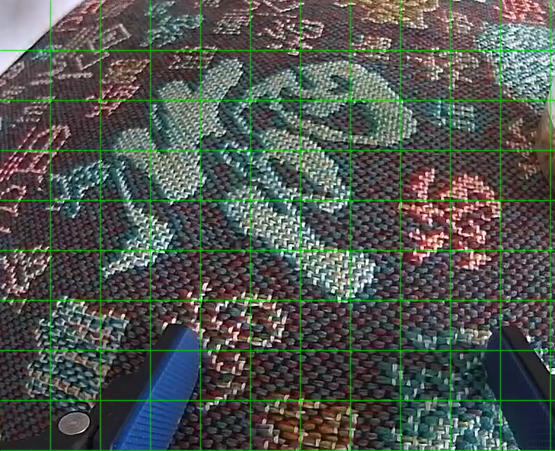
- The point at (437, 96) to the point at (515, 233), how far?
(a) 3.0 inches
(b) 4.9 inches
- (a) 3.0 inches
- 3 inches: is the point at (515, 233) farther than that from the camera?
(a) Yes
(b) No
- (a) Yes
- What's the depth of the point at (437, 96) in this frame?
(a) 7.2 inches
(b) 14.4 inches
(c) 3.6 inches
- (a) 7.2 inches
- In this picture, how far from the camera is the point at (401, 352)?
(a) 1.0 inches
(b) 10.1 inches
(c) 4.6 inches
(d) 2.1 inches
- (c) 4.6 inches
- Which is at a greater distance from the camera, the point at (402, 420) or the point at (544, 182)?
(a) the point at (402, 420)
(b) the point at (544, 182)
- (b) the point at (544, 182)
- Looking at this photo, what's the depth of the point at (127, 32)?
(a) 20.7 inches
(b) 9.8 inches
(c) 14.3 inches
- (b) 9.8 inches
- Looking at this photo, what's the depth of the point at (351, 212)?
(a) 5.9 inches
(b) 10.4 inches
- (a) 5.9 inches
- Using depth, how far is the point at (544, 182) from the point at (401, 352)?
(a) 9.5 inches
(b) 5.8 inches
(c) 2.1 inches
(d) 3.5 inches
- (d) 3.5 inches
